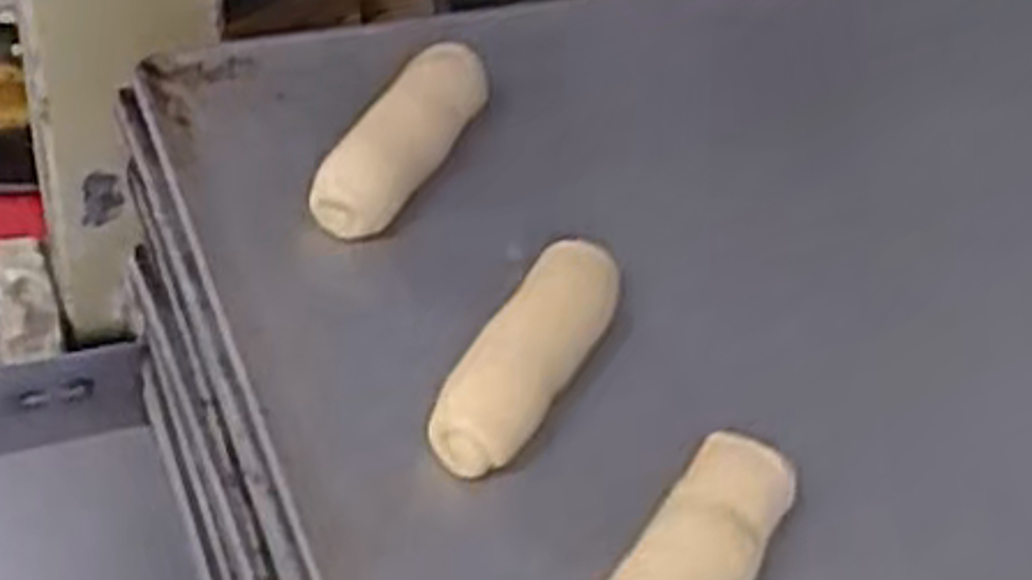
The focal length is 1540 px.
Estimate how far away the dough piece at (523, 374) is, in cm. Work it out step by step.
Edges: (603, 247), (446, 471)
Actual span ≈ 8.2 cm
Span in pixels = √((603 − 446)² + (471 − 247)²) = 274 px
Distance from the camera = focal length × actual span / span in pixels = 1540 × 8.2 / 274 = 46.1 cm
